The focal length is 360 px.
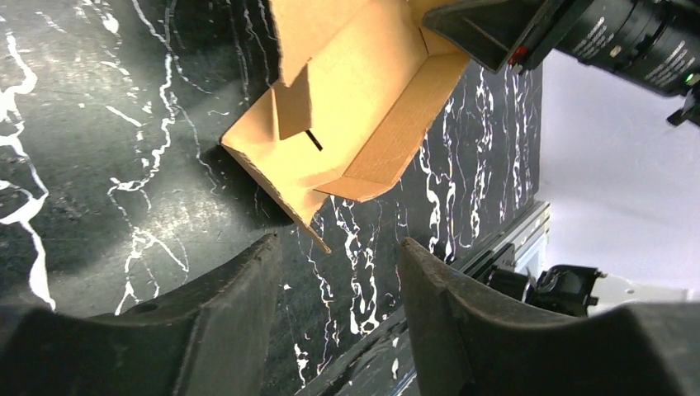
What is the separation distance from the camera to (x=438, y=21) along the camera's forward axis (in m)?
0.303

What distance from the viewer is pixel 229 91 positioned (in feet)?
0.731

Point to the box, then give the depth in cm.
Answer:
[362, 90], 30.6 cm

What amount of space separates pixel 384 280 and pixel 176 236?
21.7 centimetres

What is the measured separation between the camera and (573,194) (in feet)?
2.273

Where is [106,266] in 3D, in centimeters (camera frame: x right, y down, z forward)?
(-12.5, 3.4, 18.7)

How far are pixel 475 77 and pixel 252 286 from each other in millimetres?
438

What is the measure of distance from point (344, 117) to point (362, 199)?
80mm

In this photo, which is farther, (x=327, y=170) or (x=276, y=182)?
(x=327, y=170)

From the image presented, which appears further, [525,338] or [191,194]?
[191,194]

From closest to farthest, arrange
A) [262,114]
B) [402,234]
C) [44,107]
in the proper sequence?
[44,107] → [262,114] → [402,234]

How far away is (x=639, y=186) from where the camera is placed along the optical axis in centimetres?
61.6

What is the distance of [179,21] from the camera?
0.197 m

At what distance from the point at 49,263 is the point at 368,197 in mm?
184

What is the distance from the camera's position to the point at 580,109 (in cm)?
63.2

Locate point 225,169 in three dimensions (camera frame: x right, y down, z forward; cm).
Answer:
(-7.5, -2.0, 22.8)

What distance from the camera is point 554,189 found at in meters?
0.715

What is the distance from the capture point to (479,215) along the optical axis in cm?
51.0
